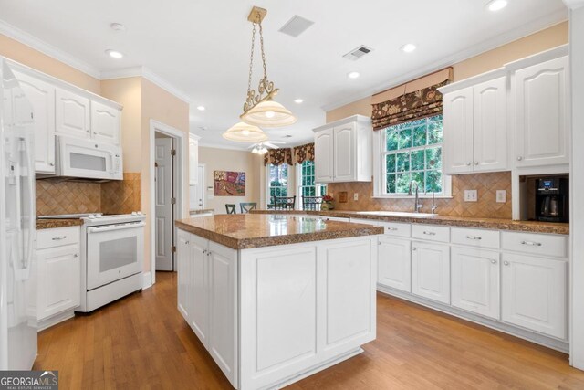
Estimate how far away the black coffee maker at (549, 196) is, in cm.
237.5
